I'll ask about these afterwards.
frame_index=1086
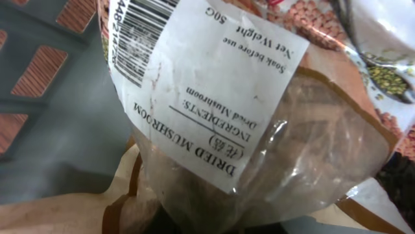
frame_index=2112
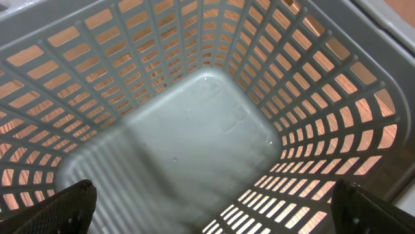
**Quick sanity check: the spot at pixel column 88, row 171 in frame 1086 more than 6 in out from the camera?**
no

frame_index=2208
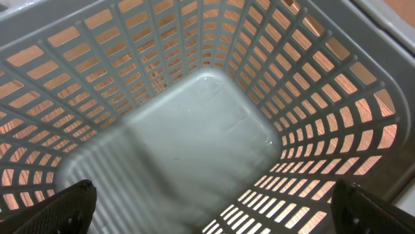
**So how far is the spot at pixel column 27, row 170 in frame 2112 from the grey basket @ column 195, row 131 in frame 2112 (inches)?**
9.9

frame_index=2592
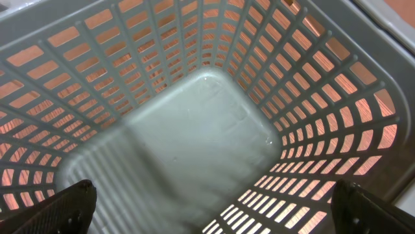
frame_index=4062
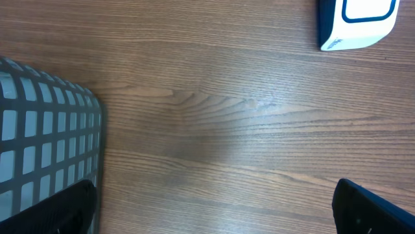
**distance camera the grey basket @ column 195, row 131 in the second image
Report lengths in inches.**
15.4

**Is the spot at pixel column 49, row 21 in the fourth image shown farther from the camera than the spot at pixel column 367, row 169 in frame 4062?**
no

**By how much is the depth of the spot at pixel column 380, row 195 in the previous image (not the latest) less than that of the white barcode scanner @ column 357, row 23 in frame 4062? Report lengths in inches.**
6.3

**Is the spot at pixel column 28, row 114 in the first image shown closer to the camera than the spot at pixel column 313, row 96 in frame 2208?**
yes

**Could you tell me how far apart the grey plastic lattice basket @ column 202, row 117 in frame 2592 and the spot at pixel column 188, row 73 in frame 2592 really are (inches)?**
3.4

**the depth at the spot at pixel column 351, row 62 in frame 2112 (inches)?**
8.1

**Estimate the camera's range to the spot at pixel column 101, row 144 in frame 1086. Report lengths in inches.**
4.7

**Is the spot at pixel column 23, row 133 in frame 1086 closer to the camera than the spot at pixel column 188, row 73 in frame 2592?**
yes

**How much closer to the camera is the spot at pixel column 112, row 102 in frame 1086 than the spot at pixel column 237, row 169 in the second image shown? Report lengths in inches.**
10.2

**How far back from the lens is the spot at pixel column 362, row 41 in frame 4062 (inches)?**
13.3

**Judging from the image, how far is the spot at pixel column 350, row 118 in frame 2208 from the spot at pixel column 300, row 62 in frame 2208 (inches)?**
3.4

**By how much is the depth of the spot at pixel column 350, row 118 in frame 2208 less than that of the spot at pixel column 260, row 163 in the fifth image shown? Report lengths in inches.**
5.8

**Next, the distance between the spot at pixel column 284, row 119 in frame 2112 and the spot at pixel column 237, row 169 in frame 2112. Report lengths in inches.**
4.8

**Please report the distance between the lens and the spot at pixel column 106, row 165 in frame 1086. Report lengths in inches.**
4.7

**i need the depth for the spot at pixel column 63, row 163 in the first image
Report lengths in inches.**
4.8

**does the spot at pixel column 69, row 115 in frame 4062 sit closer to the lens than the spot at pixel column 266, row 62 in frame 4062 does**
yes

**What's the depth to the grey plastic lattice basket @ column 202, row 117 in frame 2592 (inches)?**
15.7

